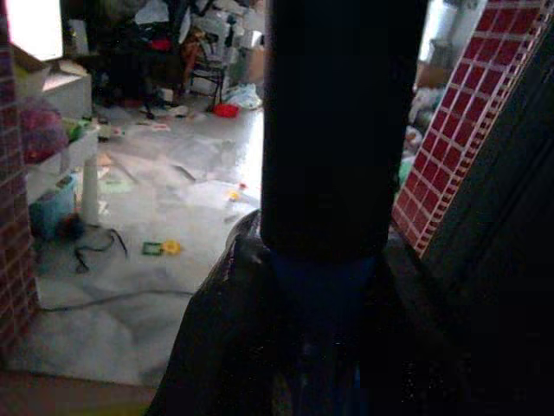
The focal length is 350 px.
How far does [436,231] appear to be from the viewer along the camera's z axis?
28.03 inches

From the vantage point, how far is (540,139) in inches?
23.10

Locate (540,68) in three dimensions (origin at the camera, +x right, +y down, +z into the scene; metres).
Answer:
(0.410, -0.213, 0.546)

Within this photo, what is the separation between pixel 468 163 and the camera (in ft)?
2.139

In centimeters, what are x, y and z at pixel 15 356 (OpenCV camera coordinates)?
(-62.5, 36.1, 84.6)

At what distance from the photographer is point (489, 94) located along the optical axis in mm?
628

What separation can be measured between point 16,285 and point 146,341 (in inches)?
13.48

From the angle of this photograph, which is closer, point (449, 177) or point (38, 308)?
point (449, 177)

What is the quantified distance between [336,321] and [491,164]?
2.236 feet

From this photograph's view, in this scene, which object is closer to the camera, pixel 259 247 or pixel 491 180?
pixel 259 247

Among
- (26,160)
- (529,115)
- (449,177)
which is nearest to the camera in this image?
(529,115)

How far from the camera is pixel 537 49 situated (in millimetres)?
546

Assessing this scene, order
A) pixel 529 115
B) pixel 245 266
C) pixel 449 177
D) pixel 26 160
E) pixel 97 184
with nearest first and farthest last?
pixel 245 266 < pixel 529 115 < pixel 449 177 < pixel 26 160 < pixel 97 184

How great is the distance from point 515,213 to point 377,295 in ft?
2.347

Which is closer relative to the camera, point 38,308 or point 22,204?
point 22,204

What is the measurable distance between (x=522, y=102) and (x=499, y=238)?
0.824ft

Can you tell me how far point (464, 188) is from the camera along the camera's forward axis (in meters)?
0.658

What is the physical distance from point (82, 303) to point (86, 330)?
3.94 inches

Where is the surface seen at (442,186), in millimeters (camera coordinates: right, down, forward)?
(336, -38, 709)

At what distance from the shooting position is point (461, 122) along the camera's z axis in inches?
26.95

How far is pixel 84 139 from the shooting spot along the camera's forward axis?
3.578 feet

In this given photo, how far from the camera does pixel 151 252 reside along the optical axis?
1.265 meters

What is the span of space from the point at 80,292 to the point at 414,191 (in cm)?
97.3
